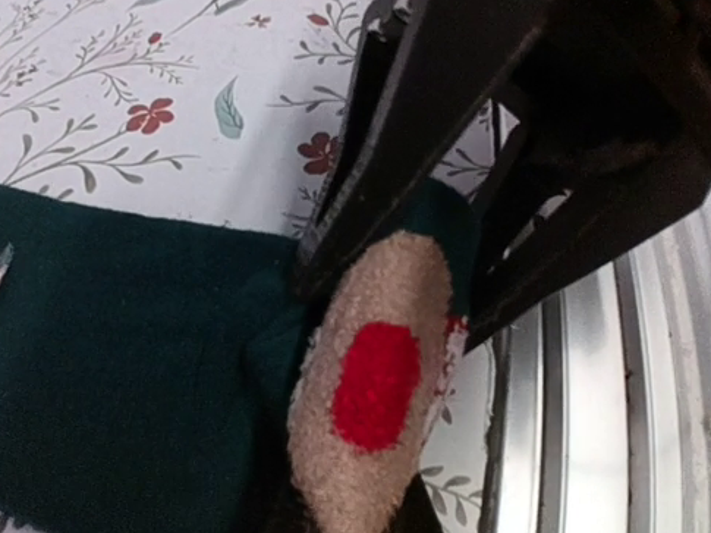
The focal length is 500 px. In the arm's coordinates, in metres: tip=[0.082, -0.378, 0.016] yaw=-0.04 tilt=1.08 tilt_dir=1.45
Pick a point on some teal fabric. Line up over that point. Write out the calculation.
Teal fabric: pixel (119, 423)
Going straight down, the gripper lands at: (353, 471)
Offset right in the image ≈ -0.052 m
Offset up in the image ≈ 0.007 m
Image right, in the arm's axes = (cos(yaw), sin(yaw)) = (cos(-0.04), sin(-0.04)) = (0.999, -0.040)
Image up, in the arm's axes = (-sin(yaw), cos(yaw)) = (0.040, 0.999)
Move = offset right × image right + offset up × image up = -0.052 × (0.999, -0.040) + 0.007 × (0.040, 0.999) = (-0.052, 0.009) m
Target = tip + move = (0.082, -0.378) + (-0.052, 0.009) = (0.030, -0.369) m
Distance to move = √((-0.052)² + 0.009²) = 0.053 m
Already lined up (within 0.02 m)? 0.053 ≥ 0.02, so no
